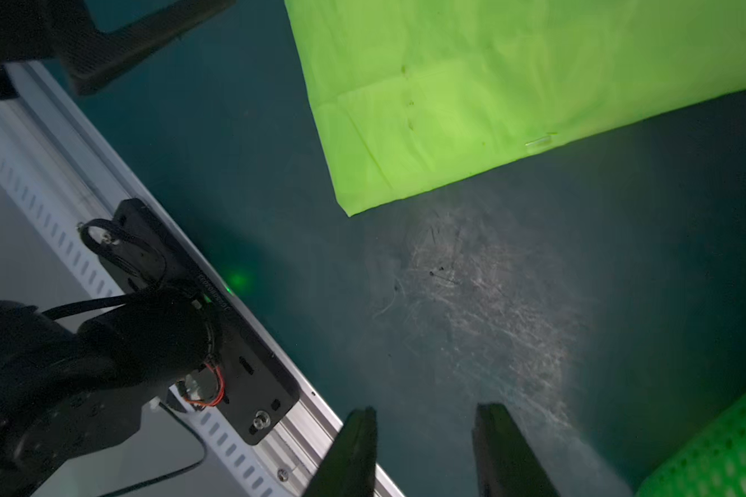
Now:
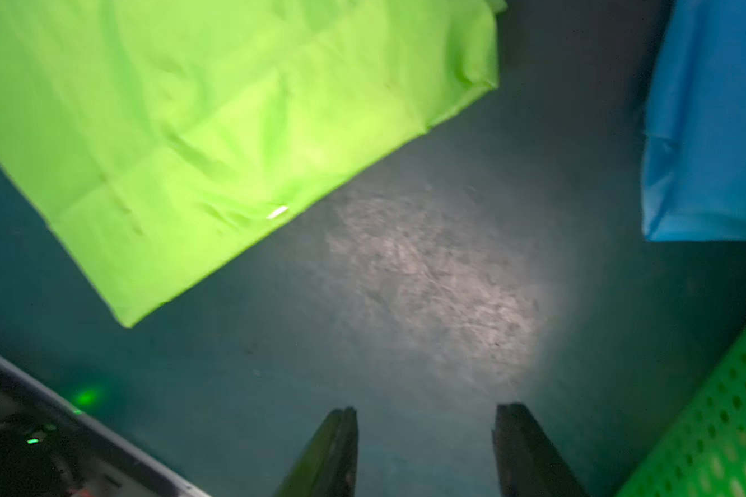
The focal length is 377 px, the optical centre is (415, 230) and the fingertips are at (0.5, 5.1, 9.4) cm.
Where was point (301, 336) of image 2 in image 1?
[496, 268]
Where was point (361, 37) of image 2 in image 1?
out of view
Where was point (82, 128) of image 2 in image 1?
[406, 20]
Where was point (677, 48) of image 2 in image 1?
out of view
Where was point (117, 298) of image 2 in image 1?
[354, 185]
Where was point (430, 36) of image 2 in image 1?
out of view
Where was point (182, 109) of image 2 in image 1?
[511, 22]
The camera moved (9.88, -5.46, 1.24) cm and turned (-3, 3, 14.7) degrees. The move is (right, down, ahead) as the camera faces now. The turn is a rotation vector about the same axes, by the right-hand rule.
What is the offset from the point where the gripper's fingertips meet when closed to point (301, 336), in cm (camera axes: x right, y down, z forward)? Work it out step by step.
Match in image 1: (496, 268)
Lens distortion: small
Corrected for the turn = (496, 268) rotated by (3, -3, -14.7) degrees = (480, 229)
Disparity in x = 480 - 301 = 179 px
Pixels from centre = 480 - 415 = 65 px
Depth = (focal length * move right - pixels from centre * move ahead) / disparity = (377 * 9.88 - 65 * 1.24) / 179 = (3724.76 - 80.6) / 179 = 3644.16 / 179 = 20.4 cm
Right of the camera: about -6.1 cm
Down from the camera: about 5.3 cm
From the fingertips = (right, down, depth) - fingertips = (-6.1, 5.3, 20.4) - (0.5, 5.1, 9.4) = (-6.6, 0.2, 11.0) cm
Between the fingers? no
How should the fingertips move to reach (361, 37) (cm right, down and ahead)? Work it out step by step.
Match in image 1: out of view, so can't triangulate
Depth by eye: about 12.3 cm
Right of the camera: about -1.8 cm
Down from the camera: about -5.9 cm
From the fingertips = (right, down, depth) - fingertips = (-1.8, -5.9, 12.3) - (0.5, 5.1, 9.4) = (-2.3, -11.0, 2.9) cm
Between the fingers? no
